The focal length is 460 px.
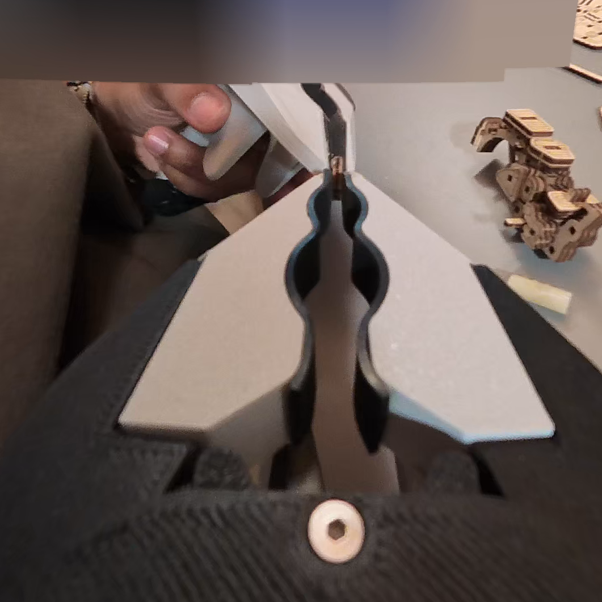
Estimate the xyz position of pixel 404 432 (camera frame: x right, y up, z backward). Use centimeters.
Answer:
(1.6, -1.9, -7.5)

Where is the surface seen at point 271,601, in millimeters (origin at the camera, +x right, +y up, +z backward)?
(-2, -28, -52)

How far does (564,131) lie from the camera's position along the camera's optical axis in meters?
0.234

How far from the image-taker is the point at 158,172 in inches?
9.90

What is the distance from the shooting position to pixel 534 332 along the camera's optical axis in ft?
0.257

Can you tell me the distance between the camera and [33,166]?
0.593ft

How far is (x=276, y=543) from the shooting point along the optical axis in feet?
0.181

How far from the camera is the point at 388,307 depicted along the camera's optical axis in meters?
0.084

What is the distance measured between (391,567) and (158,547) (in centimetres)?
2.5

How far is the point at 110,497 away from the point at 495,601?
4.5cm

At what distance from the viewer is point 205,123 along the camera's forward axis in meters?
0.179

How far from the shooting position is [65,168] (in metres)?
0.193

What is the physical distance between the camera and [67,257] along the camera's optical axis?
187 mm

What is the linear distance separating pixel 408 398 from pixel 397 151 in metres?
0.233

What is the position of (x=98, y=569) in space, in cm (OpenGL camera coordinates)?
(-2.0, -2.6, -5.5)
